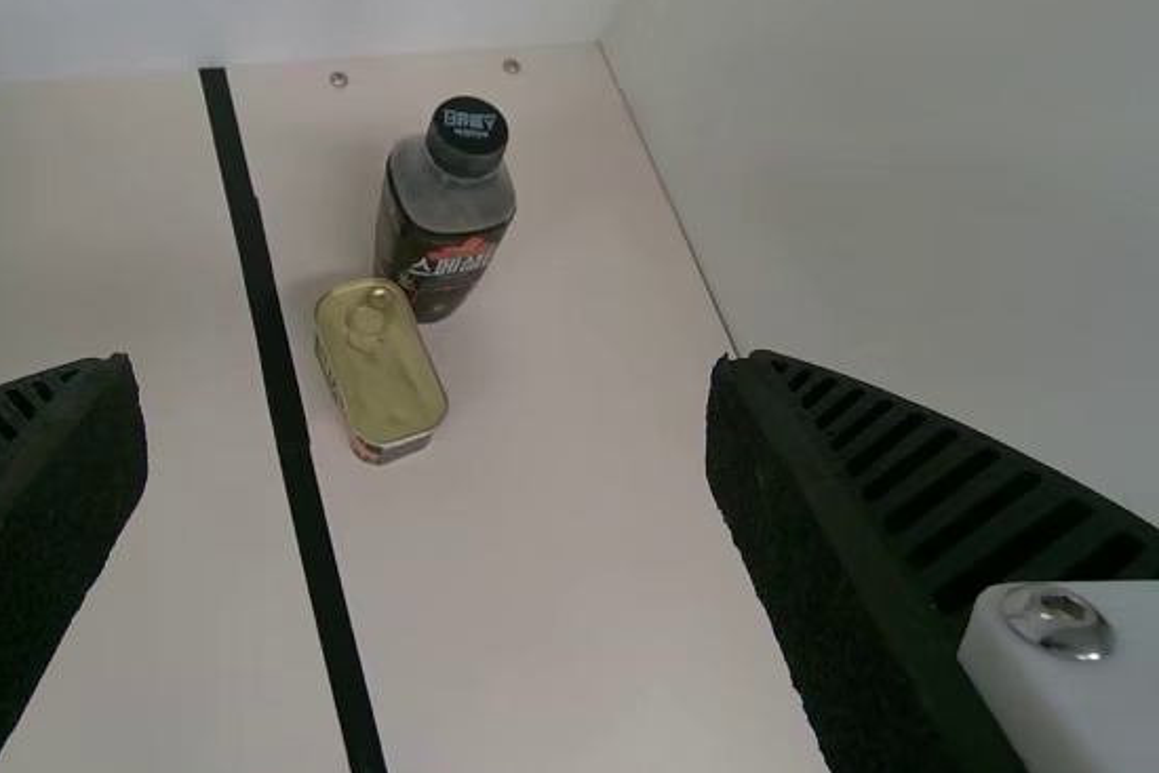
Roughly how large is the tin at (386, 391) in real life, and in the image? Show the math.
Actual size ~ 10.7 cm
Opposite edges: (344, 282), (410, 451)
Apparent size = sqrt((410 - 344)**2 + (451 - 282)**2) = 181 px
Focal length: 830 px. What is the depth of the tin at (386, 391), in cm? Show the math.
Distance from the camera = focal length * actual size / apparent size = 830 * 10.7 / 181 = 49.1 cm
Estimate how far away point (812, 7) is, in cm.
47.2
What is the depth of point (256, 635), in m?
0.439
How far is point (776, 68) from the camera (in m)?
0.508
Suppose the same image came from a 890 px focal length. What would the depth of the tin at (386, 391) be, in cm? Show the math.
Distance from the camera = focal length * actual size / apparent size = 890 * 10.7 / 181 = 52.6 cm
